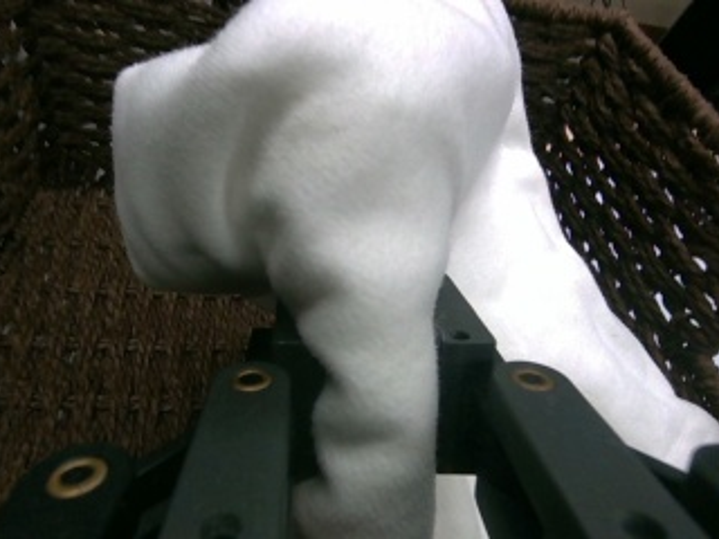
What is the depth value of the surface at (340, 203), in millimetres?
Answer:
67 millimetres
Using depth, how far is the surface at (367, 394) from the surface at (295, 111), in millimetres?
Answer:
41 millimetres
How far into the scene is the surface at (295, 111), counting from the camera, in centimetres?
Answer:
6.7 centimetres
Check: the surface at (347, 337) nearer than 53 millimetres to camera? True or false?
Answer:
False
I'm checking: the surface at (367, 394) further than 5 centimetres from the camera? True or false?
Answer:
True
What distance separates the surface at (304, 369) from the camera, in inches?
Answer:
3.0 inches
